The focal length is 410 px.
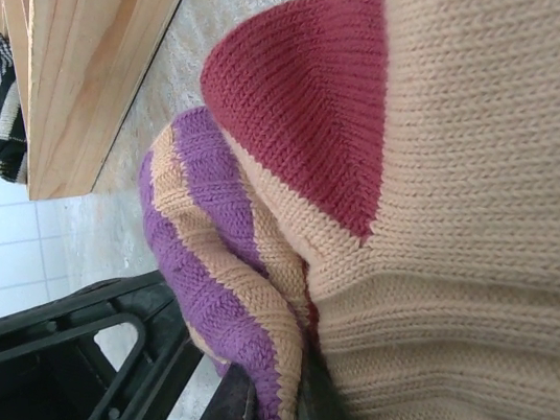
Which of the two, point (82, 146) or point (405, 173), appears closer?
point (405, 173)

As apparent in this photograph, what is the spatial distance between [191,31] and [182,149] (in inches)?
3.09

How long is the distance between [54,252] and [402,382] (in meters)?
0.725

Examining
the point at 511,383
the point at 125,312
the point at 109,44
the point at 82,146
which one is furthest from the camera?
the point at 82,146

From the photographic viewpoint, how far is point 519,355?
0.063m

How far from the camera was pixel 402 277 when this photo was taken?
2.72 inches

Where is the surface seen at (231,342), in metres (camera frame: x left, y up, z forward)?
(0.009, -0.026, 0.078)

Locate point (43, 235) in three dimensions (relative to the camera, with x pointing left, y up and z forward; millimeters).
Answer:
(399, -43, 672)

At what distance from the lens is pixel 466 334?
0.066 metres

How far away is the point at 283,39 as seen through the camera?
0.252ft

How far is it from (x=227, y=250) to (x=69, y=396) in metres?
0.087

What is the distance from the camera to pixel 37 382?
124mm

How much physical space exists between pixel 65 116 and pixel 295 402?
207 millimetres

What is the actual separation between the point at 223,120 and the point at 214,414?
54mm

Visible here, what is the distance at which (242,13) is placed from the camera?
12.4 centimetres

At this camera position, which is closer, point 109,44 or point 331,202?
point 331,202

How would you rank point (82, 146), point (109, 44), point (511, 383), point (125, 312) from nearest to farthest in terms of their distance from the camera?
point (511, 383), point (125, 312), point (109, 44), point (82, 146)

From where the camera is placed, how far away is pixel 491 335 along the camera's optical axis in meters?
0.064

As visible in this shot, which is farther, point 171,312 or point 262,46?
point 171,312

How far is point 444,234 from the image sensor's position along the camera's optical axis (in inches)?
2.48

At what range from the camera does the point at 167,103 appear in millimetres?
182

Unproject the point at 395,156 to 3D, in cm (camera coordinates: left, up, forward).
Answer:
(-1.9, 0.9, 6.7)
